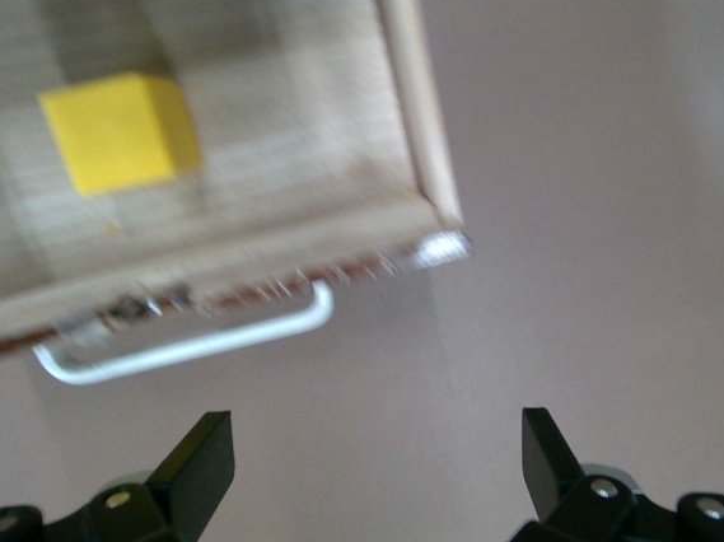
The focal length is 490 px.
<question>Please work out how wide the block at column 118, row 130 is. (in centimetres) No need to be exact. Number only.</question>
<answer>7</answer>
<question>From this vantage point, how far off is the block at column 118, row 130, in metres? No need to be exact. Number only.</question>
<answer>0.24</answer>
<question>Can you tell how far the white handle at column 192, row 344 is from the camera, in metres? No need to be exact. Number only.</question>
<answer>0.42</answer>
